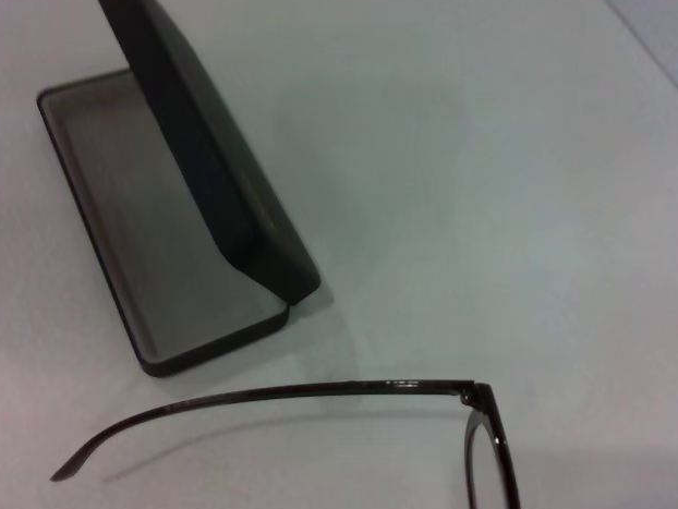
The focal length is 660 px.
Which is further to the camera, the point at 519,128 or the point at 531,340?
the point at 519,128

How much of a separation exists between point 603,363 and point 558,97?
7.17 inches

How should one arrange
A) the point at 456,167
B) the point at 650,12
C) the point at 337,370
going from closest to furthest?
the point at 337,370
the point at 456,167
the point at 650,12

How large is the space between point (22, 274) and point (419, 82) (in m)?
0.26

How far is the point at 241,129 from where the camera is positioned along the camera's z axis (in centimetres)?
38.4

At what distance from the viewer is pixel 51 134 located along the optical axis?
0.37m

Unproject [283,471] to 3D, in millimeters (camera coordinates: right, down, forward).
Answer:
(-25, 98, 299)

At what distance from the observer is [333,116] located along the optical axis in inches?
15.63

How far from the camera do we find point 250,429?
306 millimetres

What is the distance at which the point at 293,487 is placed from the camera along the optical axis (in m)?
0.30

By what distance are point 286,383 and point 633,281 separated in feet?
0.65

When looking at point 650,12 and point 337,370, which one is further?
point 650,12

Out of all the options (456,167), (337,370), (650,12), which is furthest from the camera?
(650,12)

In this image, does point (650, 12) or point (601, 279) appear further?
point (650, 12)

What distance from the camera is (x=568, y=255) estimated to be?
0.37 meters

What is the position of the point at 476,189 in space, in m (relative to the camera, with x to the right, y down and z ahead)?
(0.080, -0.038, 0.382)

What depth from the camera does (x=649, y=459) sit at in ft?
1.03

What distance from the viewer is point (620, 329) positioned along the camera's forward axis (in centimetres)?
34.7

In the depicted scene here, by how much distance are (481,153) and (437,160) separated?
0.094 feet

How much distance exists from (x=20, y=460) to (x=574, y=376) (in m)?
0.26

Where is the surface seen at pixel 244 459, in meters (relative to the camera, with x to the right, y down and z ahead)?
(-0.042, 0.092, 0.299)

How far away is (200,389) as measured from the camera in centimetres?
31.2

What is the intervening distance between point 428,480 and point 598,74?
0.968 ft
